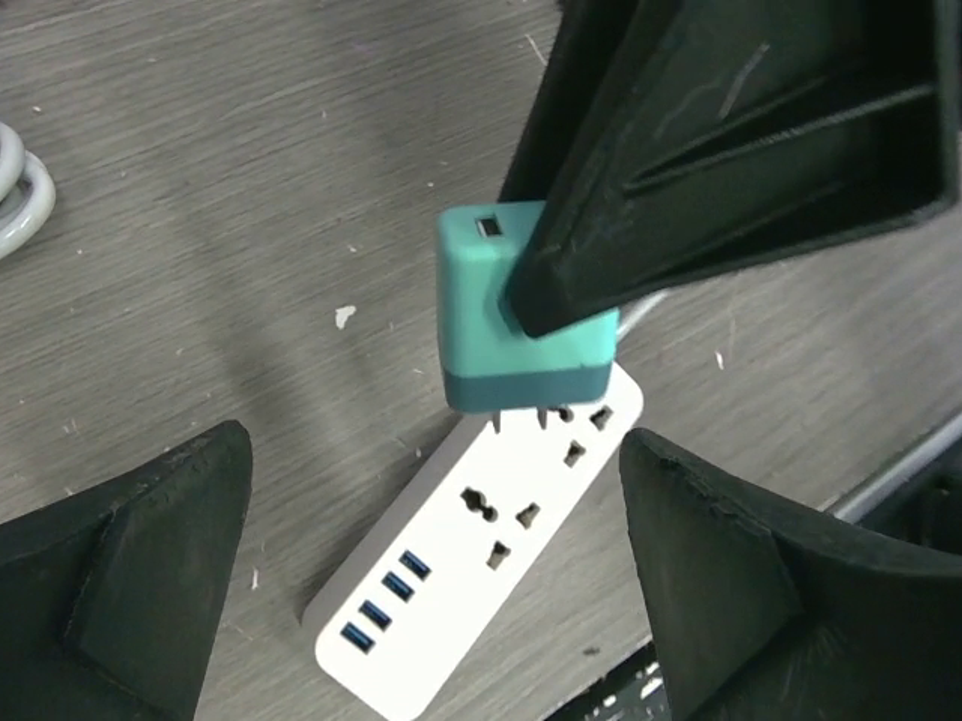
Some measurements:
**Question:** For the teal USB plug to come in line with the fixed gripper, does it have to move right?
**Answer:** no

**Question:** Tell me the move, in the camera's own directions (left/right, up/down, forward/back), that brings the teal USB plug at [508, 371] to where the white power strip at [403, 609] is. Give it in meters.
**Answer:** 0.03 left, 0.08 down, 0.08 forward

